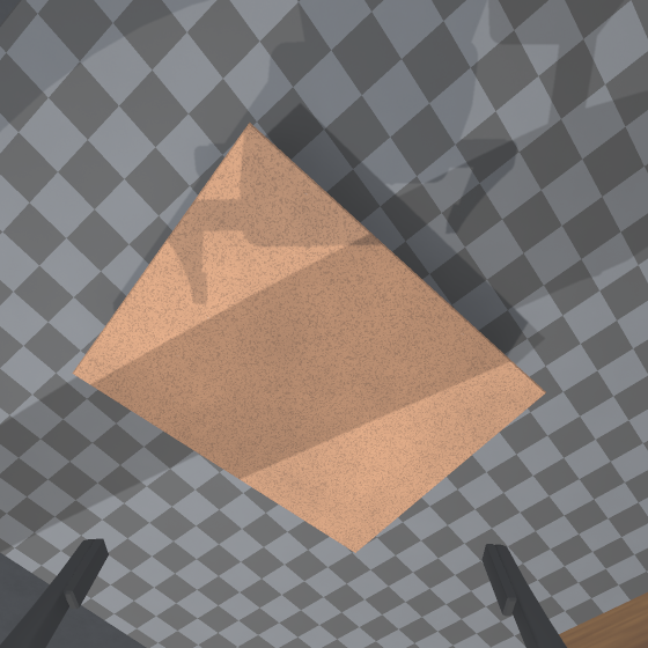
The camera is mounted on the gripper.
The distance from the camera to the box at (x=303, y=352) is 18.8 centimeters.
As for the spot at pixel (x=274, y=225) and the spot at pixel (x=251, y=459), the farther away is the spot at pixel (x=251, y=459).
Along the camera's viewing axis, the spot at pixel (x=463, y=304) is 22.8 centimeters out.
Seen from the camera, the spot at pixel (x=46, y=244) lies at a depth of 21.3 centimeters.
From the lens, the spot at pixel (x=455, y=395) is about 19.7 centimeters away.
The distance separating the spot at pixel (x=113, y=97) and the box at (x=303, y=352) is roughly 16.0 centimeters.
